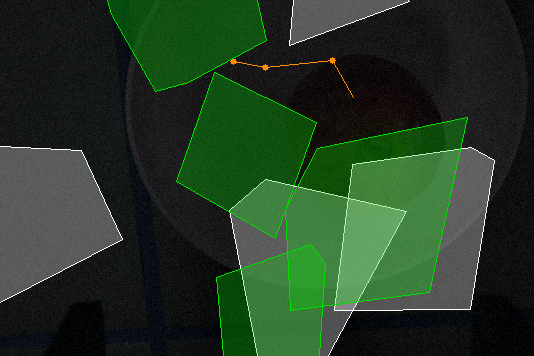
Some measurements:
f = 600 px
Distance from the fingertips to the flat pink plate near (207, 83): 17.1 cm.
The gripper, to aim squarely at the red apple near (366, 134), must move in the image up.
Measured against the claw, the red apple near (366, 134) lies right.
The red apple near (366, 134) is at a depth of 25.6 cm.
